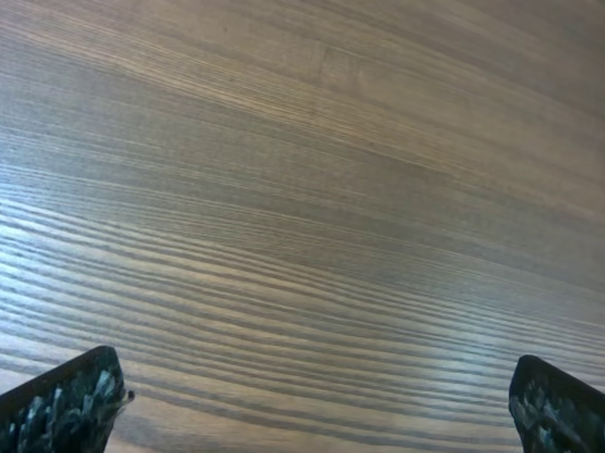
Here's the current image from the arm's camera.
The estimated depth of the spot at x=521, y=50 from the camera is forty-nine centimetres.
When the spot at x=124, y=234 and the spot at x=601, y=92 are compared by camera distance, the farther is the spot at x=601, y=92.
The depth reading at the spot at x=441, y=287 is thirty-five centimetres.
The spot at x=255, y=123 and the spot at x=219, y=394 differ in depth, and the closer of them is the spot at x=219, y=394.
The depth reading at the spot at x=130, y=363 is twenty-six centimetres.
